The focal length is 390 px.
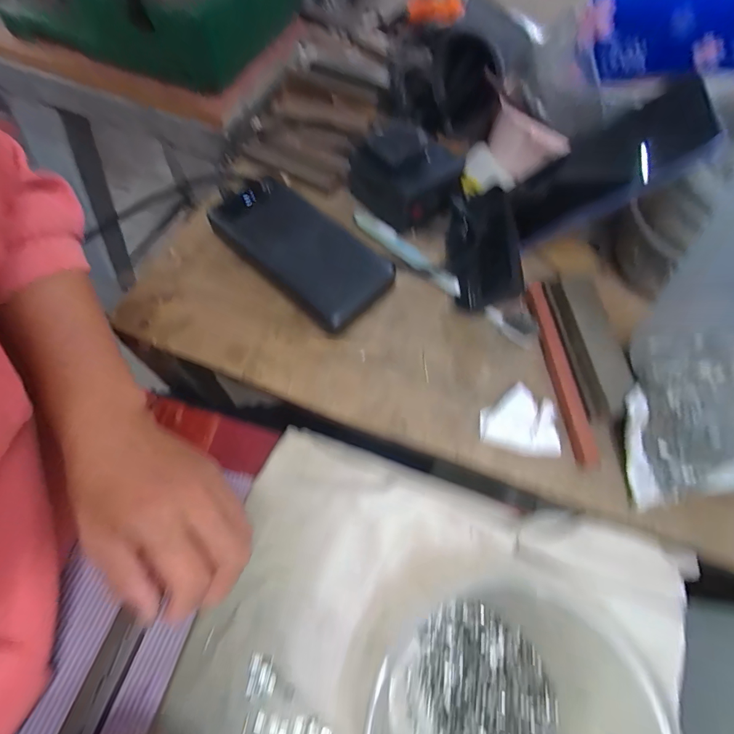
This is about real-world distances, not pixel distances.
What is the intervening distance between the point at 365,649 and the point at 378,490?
0.094 metres

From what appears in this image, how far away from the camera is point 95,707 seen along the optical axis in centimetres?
21.5

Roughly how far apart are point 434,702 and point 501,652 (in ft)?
0.162

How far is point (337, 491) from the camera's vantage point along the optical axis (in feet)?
0.910

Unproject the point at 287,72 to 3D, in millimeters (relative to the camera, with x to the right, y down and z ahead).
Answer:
(-85, -312, 415)

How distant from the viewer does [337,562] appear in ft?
0.846

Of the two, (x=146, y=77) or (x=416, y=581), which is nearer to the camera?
(x=416, y=581)

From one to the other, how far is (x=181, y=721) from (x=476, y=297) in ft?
1.100

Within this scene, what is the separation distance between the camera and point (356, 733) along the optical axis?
22.2cm

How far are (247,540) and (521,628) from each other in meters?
0.180

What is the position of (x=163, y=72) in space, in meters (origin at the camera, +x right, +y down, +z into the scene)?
(-0.253, -0.367, 0.487)

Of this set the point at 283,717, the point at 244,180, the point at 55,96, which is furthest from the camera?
the point at 55,96

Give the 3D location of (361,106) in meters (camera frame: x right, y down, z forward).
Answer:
(-0.005, -0.273, 0.410)

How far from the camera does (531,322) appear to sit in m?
0.305

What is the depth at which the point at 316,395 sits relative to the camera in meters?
0.284

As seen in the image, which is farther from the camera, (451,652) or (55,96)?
(55,96)

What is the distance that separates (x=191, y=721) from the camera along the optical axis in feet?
0.723

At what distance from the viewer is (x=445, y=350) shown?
0.302m

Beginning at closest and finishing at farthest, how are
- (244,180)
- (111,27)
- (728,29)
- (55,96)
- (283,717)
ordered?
(283,717), (728,29), (244,180), (111,27), (55,96)

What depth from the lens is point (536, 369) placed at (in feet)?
0.958

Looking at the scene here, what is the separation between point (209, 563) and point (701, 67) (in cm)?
46.5

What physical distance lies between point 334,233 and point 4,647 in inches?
12.77

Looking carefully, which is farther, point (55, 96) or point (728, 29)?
point (55, 96)
